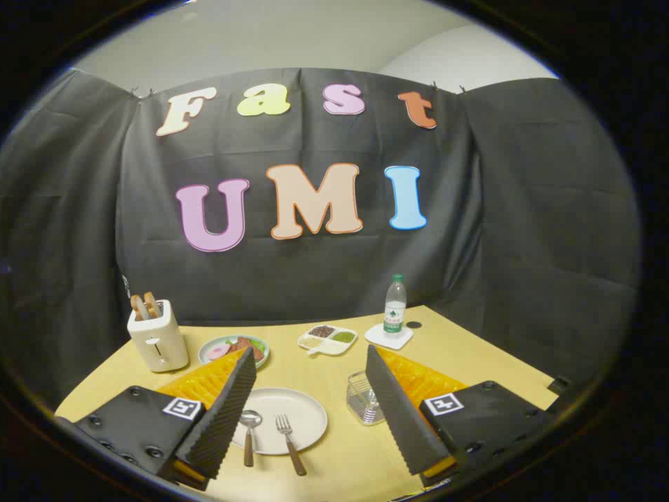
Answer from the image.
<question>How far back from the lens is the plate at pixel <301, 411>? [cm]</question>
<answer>33.5</answer>
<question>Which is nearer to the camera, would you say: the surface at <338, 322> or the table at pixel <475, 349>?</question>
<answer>table at pixel <475, 349></answer>
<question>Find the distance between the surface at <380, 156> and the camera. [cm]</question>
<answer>90.2</answer>
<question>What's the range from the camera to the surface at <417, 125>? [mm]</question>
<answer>939</answer>
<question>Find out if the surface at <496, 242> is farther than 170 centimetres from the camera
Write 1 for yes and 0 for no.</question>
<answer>0</answer>
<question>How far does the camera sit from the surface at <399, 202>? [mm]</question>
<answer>933</answer>
